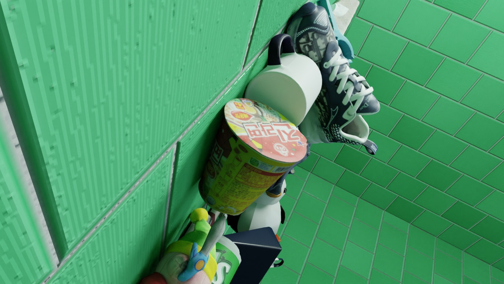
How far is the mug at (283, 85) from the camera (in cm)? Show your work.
Edge pixels: (288, 34), (251, 99)
True span across the line of sight ~ 9.6 cm
Span in pixels = sqrt((288 - 251)**2 + (99 - 34)**2) = 75 px
Focal length ~ 360 px
Distance from the camera = focal length * true span / span in pixels = 360 * 9.6 / 75 = 46.1 cm
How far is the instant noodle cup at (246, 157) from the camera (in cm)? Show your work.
Edge pixels: (266, 105), (230, 215)
True span across the line of sight ~ 13.3 cm
Span in pixels = sqrt((266 - 230)**2 + (215 - 105)**2) = 116 px
Distance from the camera = focal length * true span / span in pixels = 360 * 13.3 / 116 = 41.3 cm
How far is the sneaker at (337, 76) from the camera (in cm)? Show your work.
Edge pixels: (323, 6), (344, 143)
True span across the line of sight ~ 21.2 cm
Span in pixels = sqrt((344 - 323)**2 + (143 - 6)**2) = 139 px
Distance from the camera = focal length * true span / span in pixels = 360 * 21.2 / 139 = 54.9 cm
